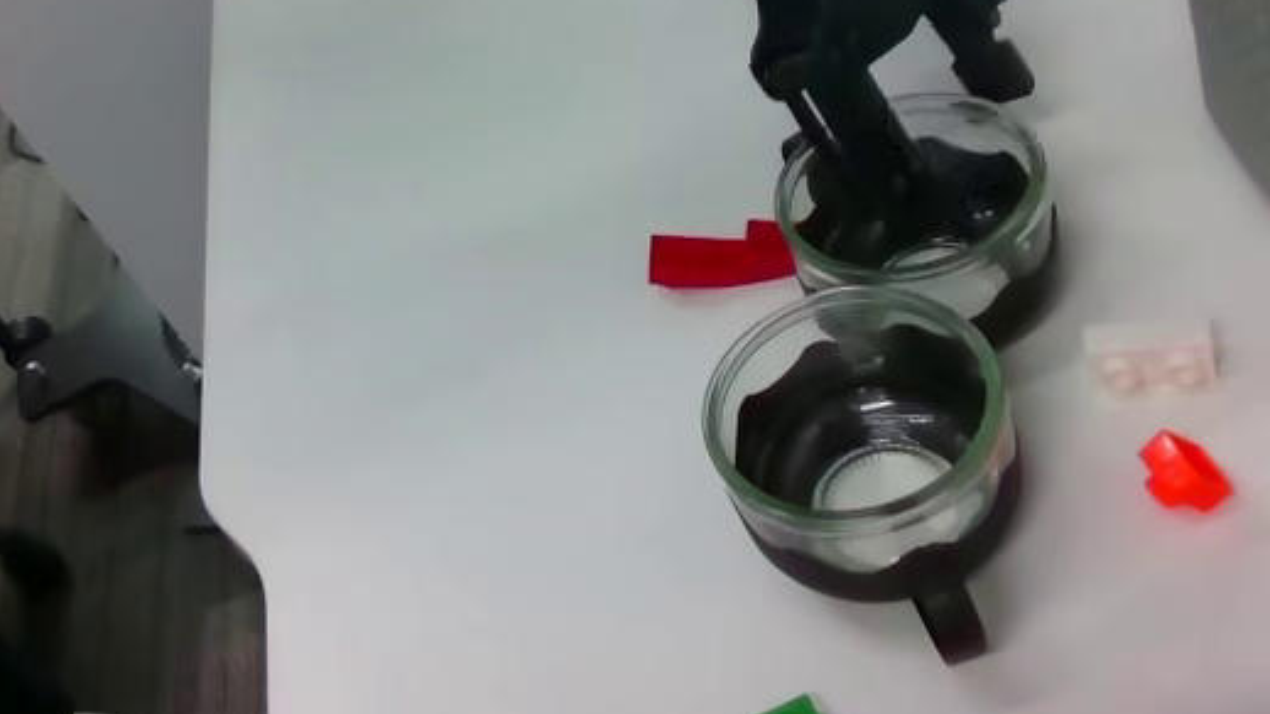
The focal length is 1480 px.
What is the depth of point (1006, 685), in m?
0.360
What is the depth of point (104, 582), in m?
1.621
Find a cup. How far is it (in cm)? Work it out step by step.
Location: (861, 437)
Opposite edges: (722, 363), (1011, 520)
Span in the image = √((1011 − 722)² + (520 − 363)²) = 329 px
Real span ≈ 8.5 cm
Depth = focal length × real span ÷ span in the image = 1480 × 8.5 ÷ 329 = 38.2 cm
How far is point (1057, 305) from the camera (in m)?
0.435
